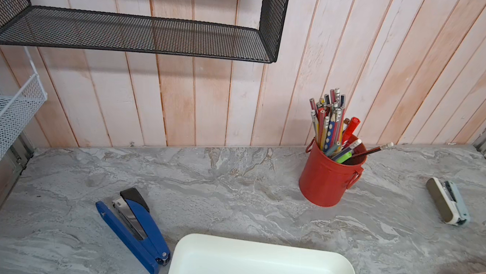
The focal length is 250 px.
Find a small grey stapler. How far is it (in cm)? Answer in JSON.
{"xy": [448, 205], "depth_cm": 48.9}
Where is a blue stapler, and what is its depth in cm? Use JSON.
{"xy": [134, 228], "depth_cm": 38.3}
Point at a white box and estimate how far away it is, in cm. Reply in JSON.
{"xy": [176, 250], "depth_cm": 35.0}
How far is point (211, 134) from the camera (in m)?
0.564
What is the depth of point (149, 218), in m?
0.392
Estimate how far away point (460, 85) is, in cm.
58.4
